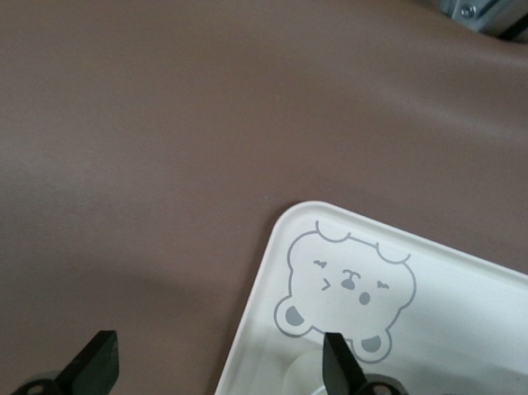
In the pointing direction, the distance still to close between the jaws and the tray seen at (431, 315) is 0.100m.
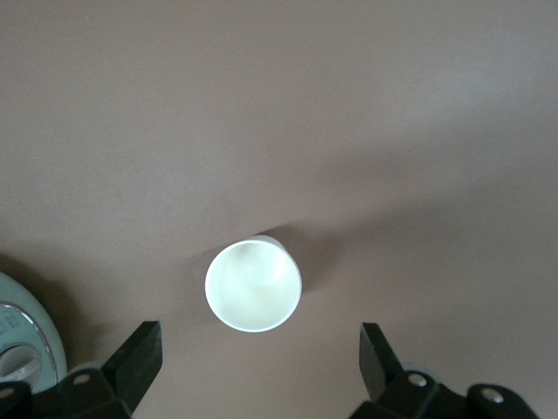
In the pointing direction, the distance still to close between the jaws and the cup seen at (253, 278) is 0.185m.
